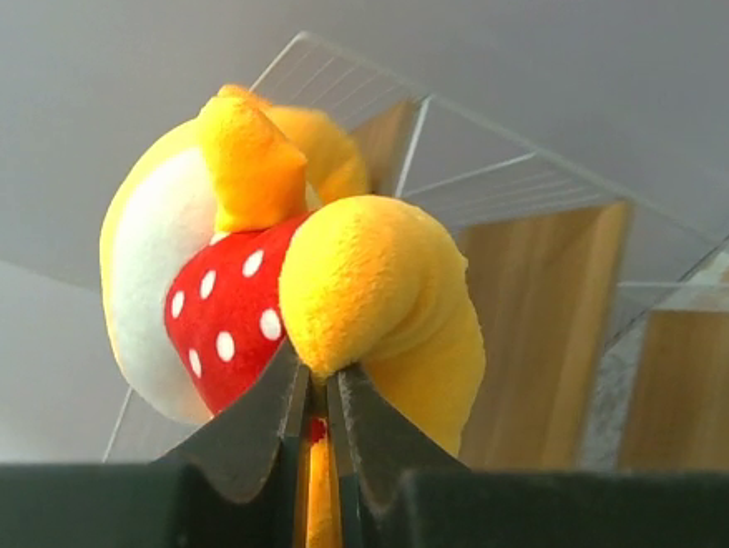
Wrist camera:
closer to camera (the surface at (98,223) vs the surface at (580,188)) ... the surface at (580,188)
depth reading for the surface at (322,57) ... 50.4 cm
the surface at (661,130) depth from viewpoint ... 57.7 cm
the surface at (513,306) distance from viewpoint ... 48.5 cm
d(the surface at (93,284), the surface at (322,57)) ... 32.9 cm
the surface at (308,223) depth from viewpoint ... 13.2 cm
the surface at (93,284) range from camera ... 64.0 cm
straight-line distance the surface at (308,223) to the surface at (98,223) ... 52.3 cm
